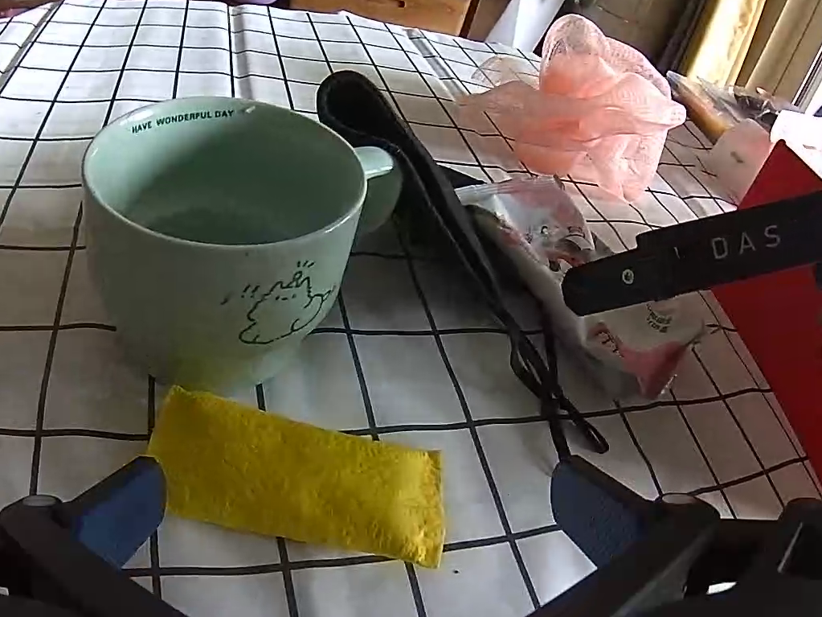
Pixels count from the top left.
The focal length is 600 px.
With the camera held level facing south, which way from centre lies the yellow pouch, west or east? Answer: east
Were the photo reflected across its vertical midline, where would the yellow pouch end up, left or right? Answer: right
